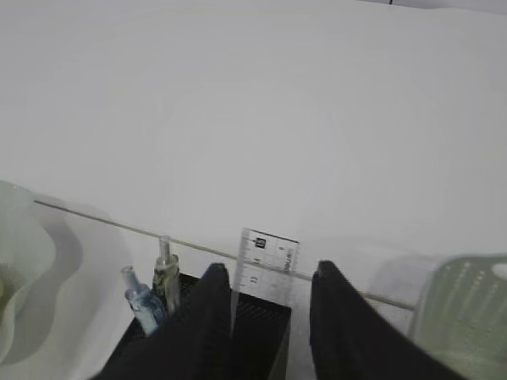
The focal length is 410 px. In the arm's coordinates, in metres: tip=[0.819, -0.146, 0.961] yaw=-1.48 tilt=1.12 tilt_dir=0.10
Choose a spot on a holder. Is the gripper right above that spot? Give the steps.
Holder: pixel (262, 338)
Going straight down, the gripper lands at: (267, 366)
Gap right in the picture ≈ -0.002 m
Gap up in the picture ≈ 0.013 m
Picture right, in the arm's axes = (cos(yaw), sin(yaw)) = (cos(-1.48), sin(-1.48)) = (0.091, -0.996)
Picture up, in the arm's axes = (-sin(yaw), cos(yaw)) = (0.996, 0.091)
Move = gap right × picture right + gap up × picture up = -0.002 × (0.091, -0.996) + 0.013 × (0.996, 0.091) = (0.013, 0.003) m
Goal = tip + move = (0.819, -0.146) + (0.013, 0.003) = (0.832, -0.143) m
Length of the move = √(0.013² + 0.003²) = 0.013 m
Lined up (within 0.02 m)? 0.013 < 0.02, so yes
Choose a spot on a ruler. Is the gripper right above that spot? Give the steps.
Ruler: pixel (267, 264)
Going straight down, the gripper lands at: (267, 366)
Gap right in the picture ≈ 0.001 m
Gap up in the picture ≈ 0.041 m
Picture right, in the arm's axes = (cos(yaw), sin(yaw)) = (cos(-1.48), sin(-1.48)) = (0.091, -0.996)
Picture up, in the arm's axes = (-sin(yaw), cos(yaw)) = (0.996, 0.091)
Move = gap right × picture right + gap up × picture up = 0.001 × (0.091, -0.996) + 0.041 × (0.996, 0.091) = (0.041, 0.003) m
Goal = tip + move = (0.819, -0.146) + (0.041, 0.003) = (0.860, -0.143) m
Length of the move = √(0.041² + 0.003²) = 0.041 m
Lined up (within 0.02 m)? 0.041 ≥ 0.02, so no
